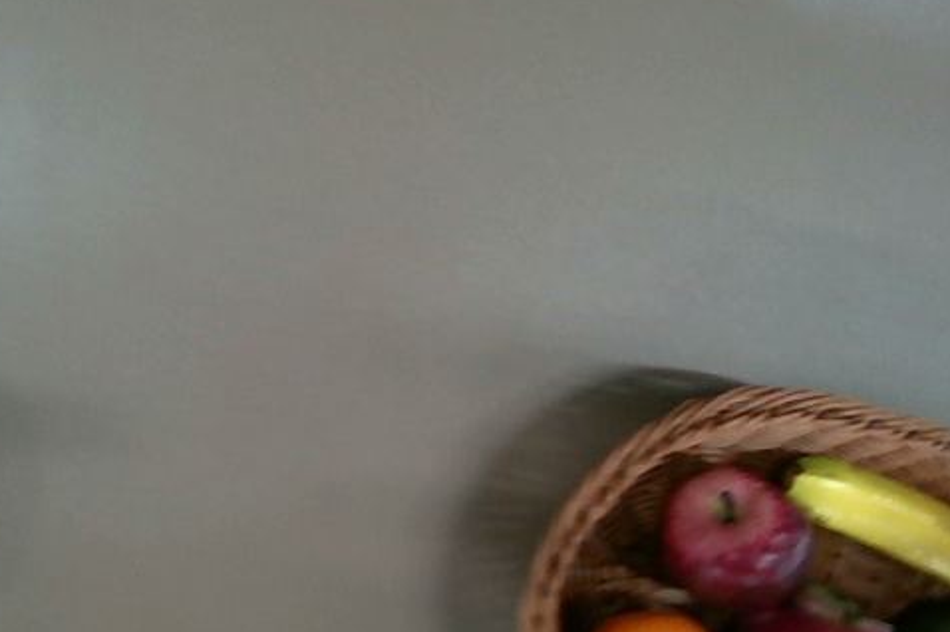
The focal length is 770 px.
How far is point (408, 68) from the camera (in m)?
0.38
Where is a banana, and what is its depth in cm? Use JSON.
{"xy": [871, 507], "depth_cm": 40.7}
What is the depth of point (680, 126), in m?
0.41
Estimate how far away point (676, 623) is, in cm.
40.6
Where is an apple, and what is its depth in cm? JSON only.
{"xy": [734, 535], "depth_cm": 38.2}
